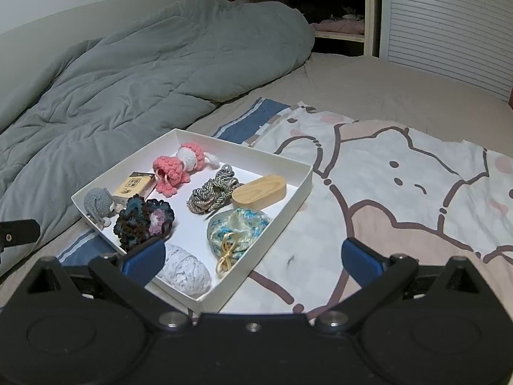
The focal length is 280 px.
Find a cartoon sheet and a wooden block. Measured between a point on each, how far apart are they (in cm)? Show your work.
Cartoon sheet: pixel (416, 182), depth ≈ 42.2 cm
Wooden block: pixel (259, 197), depth ≈ 40.1 cm
Offset across the image ≈ 27.5 cm
Depth offset = 42.2 − 40.1 = 2.1 cm
Distance = √(offset across the image² + depth offset²) = √(27.5² + 2.1²) = 27.6 cm
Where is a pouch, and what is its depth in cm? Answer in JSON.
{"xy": [237, 230], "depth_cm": 34.7}
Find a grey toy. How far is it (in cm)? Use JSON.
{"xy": [100, 204], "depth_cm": 39.0}
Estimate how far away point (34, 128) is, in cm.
50.9
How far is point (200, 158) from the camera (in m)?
0.486
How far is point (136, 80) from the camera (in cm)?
59.7
